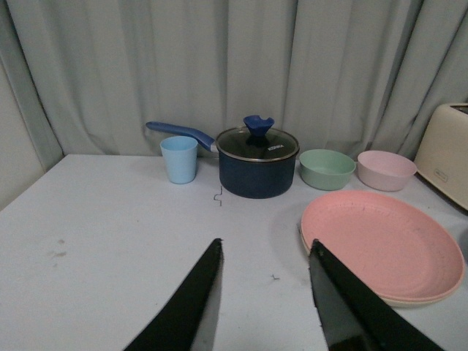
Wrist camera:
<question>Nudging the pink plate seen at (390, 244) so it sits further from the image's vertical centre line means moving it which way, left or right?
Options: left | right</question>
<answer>right</answer>
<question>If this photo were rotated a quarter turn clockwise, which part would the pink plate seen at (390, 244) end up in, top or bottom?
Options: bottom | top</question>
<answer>bottom</answer>
